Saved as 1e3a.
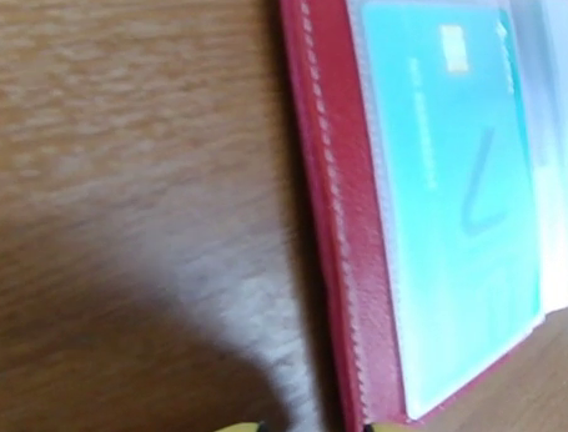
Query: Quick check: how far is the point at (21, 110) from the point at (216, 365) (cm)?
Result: 5.3 centimeters.
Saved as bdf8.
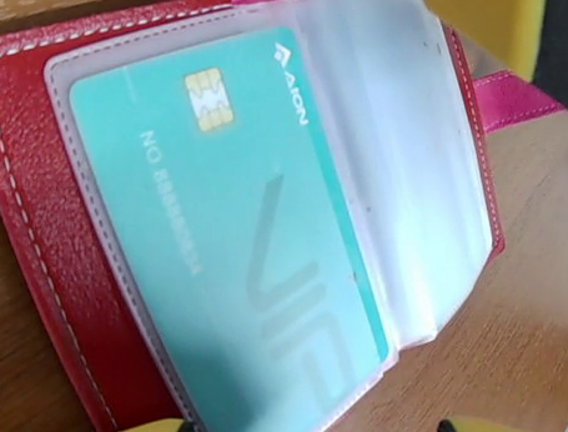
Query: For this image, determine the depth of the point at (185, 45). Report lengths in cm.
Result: 9.7 centimeters.
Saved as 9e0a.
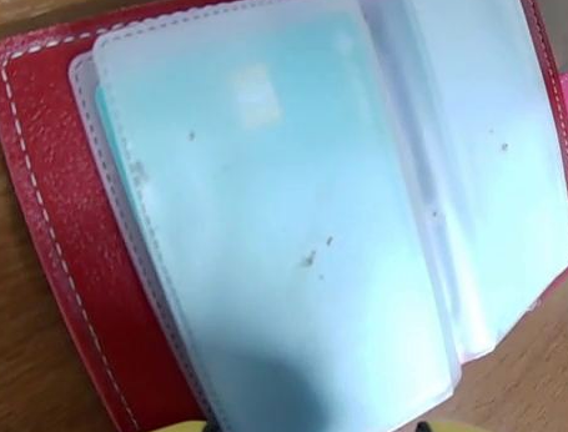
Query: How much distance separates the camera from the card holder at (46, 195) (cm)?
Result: 7.7 centimeters.
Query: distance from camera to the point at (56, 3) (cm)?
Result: 8.0 centimeters.
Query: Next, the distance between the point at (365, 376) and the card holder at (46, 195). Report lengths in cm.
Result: 7.0 centimeters.
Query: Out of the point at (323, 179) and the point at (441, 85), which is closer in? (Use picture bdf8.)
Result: The point at (323, 179).
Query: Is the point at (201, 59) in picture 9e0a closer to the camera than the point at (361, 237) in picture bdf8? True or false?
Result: True.
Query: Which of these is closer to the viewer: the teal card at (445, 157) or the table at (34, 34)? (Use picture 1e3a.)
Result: The table.
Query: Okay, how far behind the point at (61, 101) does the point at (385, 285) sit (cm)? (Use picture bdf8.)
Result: 5.4 centimeters.
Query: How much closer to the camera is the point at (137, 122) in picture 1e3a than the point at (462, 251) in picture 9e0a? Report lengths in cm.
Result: 3.9 centimeters.
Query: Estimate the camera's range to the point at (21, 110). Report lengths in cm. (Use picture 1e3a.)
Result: 6.9 centimeters.
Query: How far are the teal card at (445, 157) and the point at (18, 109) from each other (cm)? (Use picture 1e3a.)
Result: 8.4 centimeters.
